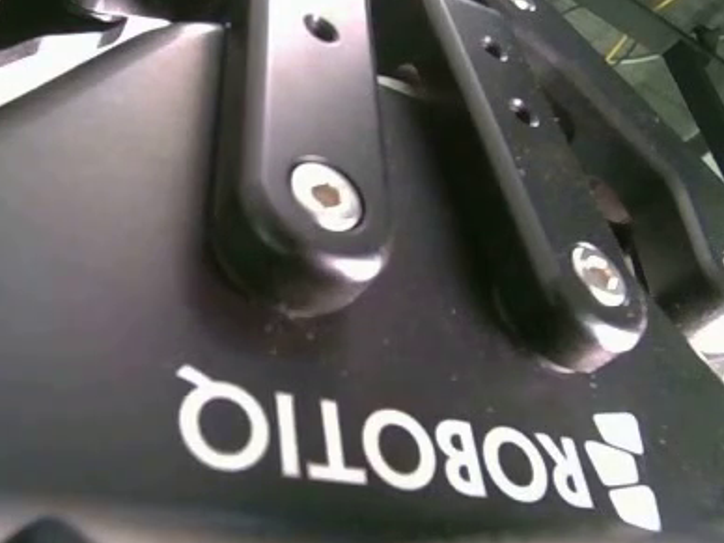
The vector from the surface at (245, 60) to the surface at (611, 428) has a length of 6 centimeters.
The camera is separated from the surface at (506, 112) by 10 centimeters.
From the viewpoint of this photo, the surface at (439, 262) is 8 centimeters away.
